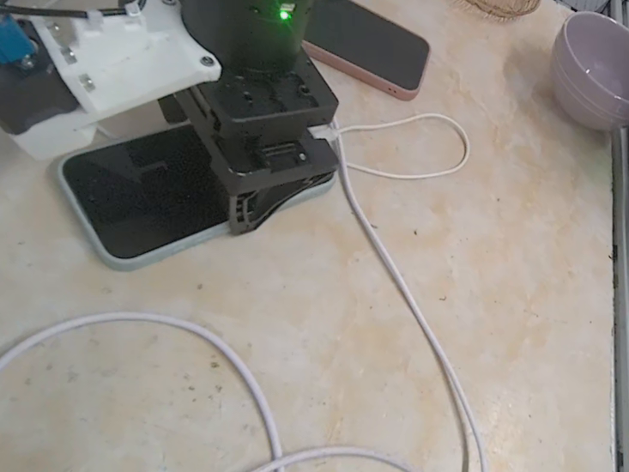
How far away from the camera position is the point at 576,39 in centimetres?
50.7

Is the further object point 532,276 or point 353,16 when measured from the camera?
point 353,16

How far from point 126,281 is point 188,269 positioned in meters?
0.03

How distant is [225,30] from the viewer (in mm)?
285

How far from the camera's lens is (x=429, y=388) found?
13.44 inches

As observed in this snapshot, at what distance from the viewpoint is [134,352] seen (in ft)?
1.06

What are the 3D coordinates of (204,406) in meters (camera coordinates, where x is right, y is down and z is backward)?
(-0.050, 0.080, -0.316)

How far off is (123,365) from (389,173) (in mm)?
200

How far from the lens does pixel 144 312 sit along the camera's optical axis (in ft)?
1.09

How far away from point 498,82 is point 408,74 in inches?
3.86

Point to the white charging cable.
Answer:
(334,134)

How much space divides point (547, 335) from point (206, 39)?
0.27 metres

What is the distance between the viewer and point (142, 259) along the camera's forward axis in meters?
0.34

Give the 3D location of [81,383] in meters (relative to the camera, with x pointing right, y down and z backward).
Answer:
(-0.104, 0.065, -0.312)

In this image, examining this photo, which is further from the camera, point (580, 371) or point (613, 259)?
point (613, 259)

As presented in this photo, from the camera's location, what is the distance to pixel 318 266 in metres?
0.37

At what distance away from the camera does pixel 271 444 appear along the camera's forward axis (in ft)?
1.02

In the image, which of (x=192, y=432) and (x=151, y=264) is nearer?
(x=192, y=432)
